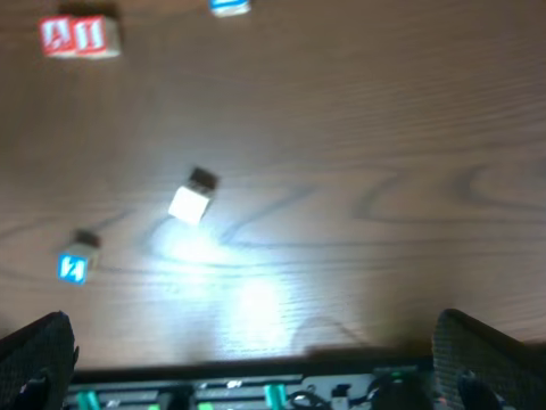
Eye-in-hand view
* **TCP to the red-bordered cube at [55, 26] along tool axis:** 29.3 cm
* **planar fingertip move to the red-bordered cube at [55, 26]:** Left by 17.6 cm / up by 7.9 cm
